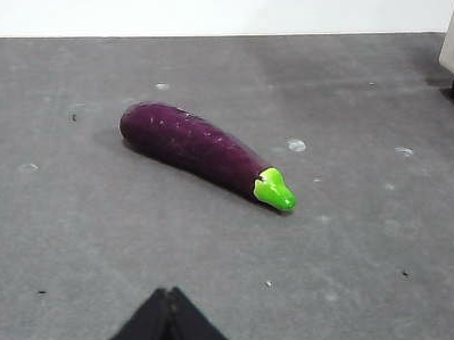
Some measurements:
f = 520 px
* **the purple eggplant real width:** 4.0 cm
* **depth at the purple eggplant:** 39.4 cm
